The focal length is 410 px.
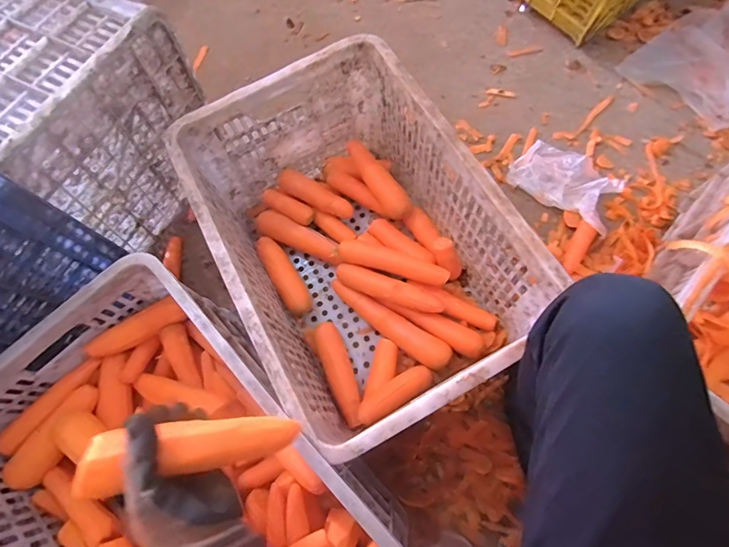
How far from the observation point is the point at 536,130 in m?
0.863

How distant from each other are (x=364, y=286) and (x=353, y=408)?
201mm

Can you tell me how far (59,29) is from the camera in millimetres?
583

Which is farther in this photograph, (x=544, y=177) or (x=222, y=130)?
(x=544, y=177)

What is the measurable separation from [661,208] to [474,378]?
616 millimetres

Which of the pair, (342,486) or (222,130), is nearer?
(342,486)

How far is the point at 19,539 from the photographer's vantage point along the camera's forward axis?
0.484 m

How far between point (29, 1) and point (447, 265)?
0.749 m

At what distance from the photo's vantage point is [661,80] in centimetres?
89.0

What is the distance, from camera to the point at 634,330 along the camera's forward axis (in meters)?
0.352

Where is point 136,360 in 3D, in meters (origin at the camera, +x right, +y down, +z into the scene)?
(-0.334, 0.127, 0.604)

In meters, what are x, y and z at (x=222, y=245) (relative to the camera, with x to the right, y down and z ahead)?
(-0.183, -0.036, 0.534)

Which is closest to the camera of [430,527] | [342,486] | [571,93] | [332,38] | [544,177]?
[342,486]

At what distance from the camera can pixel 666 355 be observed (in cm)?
34.6

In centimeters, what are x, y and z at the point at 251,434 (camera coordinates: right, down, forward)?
(-10.2, 14.6, 37.4)

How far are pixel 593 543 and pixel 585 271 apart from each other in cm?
52.8

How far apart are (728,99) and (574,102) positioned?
0.308 meters

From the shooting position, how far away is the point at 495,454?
67.5 cm

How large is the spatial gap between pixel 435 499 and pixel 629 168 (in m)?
0.735

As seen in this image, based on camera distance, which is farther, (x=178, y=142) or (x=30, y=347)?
(x=178, y=142)

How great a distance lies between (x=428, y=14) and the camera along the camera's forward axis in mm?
1024

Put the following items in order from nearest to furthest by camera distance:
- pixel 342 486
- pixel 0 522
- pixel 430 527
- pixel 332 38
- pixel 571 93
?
pixel 342 486 → pixel 0 522 → pixel 430 527 → pixel 571 93 → pixel 332 38

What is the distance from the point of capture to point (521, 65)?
93.5 centimetres
